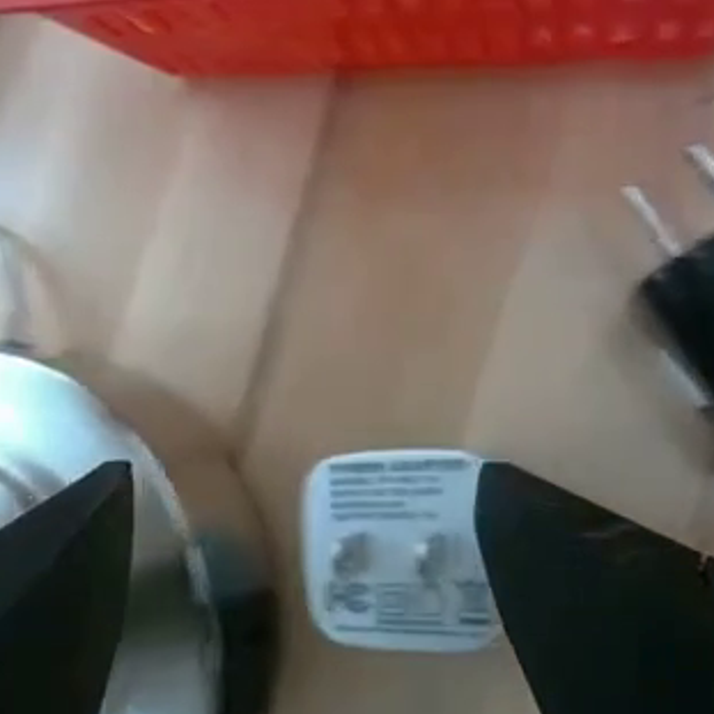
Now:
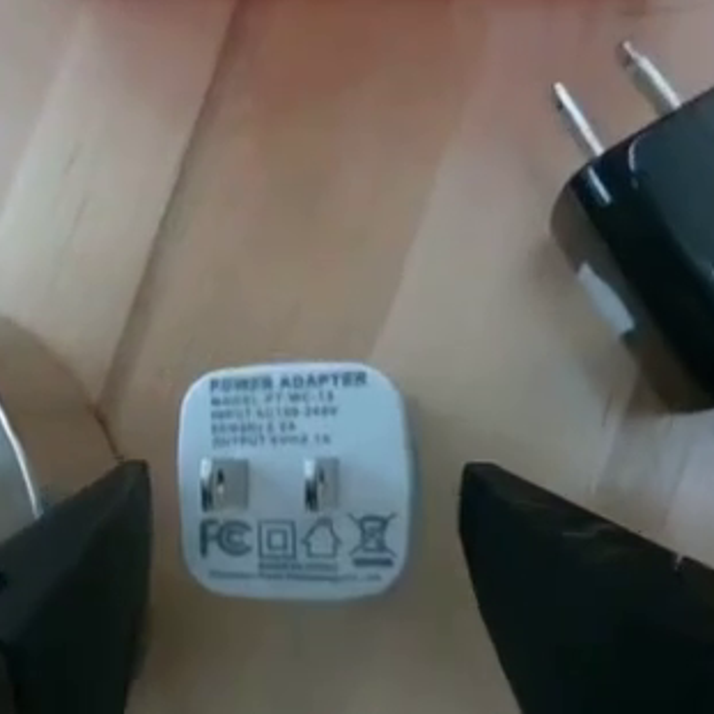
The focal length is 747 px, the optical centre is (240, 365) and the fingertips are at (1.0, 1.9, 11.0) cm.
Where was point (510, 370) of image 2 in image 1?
[598, 437]
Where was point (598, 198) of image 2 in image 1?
[669, 300]
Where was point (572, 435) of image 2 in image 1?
[658, 499]
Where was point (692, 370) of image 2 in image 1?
out of view
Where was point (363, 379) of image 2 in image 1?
[462, 464]
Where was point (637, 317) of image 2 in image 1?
[708, 399]
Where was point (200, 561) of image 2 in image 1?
[327, 616]
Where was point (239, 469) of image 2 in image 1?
[358, 540]
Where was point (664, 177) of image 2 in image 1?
out of view
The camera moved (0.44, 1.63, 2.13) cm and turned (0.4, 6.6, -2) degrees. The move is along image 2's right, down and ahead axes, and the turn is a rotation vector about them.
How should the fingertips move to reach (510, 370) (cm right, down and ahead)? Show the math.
Same point in image 1: (598, 437)
Lens distortion: small
Without the rotation = (598, 437) rotated by (-0.4, -6.6, 2) degrees = (495, 449)
Disparity in y = 449 - 370 = 79 px
Pixels from centre = 449 - 365 = 84 px
Depth = (focal length · move down - pixels from centre · move ahead) / disparity = (747 · 1.63 - 84 · 2.13) / 79 = (1217.61 - 178.92) / 79 = 1038.69 / 79 = 13.1 cm
Right of the camera = (x - centre x) · depth / focal length = (510 - 240) · 13.1 / 747 = 4.7 cm
Down from the camera = (y - centre y) · depth / focal length = (370 - 365) · 13.1 / 747 = 0.1 cm
Offset = (right, down, depth) - fingertips = (4.7, 0.1, 13.1) - (1.0, 1.9, 11.0) = (3.7, -1.8, 2.1) cm
Between the fingers? no
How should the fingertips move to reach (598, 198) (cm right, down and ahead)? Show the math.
Same point in image 1: (669, 300)
Lens distortion: small
Without the rotation = (669, 300) rotated by (-0.4, -6.6, 2) degrees = (563, 321)
Disparity in y = 321 - 198 = 123 px
Pixels from centre = 321 - 365 = -44 px
Depth = (focal length · move down - pixels from centre · move ahead) / disparity = (747 · 1.63 - (-44) · 2.13) / 123 = (1217.61 - (-93.72)) / 123 = 1311.33 / 123 = 10.7 cm
Right of the camera = (x - centre x) · depth / focal length = (598 - 240) · 10.7 / 747 = 5.1 cm
Down from the camera = (y - centre y) · depth / focal length = (198 - 365) · 10.7 / 747 = -2.4 cm
Offset = (right, down, depth) - fingertips = (5.1, -2.4, 10.7) - (1.0, 1.9, 11.0) = (4.1, -4.3, -0.3) cm
Between the fingers? no
